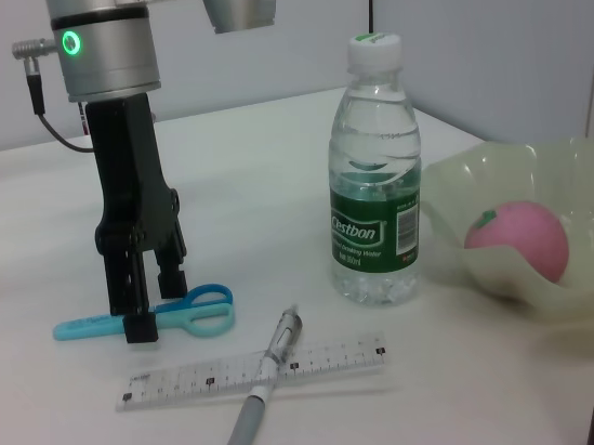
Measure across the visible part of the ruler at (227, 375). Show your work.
Physical span ~ 15.7 cm
Edges: (120, 394), (385, 349)
Span in the image = sqrt((385 - 120)**2 + (394 - 349)**2) = 269 px
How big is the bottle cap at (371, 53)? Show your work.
Physical span ~ 3.1 cm
Edges: (348, 53), (400, 53)
Span in the image = 400 - 348 = 52 px
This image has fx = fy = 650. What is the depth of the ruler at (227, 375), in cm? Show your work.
Distance from the camera = focal length * physical span / span in the image = 650 * 15.7 / 269 = 37.9 cm
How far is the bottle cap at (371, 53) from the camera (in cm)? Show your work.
Distance from the camera = focal length * physical span / span in the image = 650 * 3.1 / 52 = 38.8 cm
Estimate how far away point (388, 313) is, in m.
0.443
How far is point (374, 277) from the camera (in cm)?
43.8
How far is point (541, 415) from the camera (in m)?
0.352
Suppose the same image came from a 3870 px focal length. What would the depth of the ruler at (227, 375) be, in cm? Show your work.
Distance from the camera = focal length * physical span / span in the image = 3870 * 15.7 / 269 = 225.9 cm
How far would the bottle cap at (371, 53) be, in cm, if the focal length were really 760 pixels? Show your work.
Distance from the camera = focal length * physical span / span in the image = 760 * 3.1 / 52 = 45.3 cm
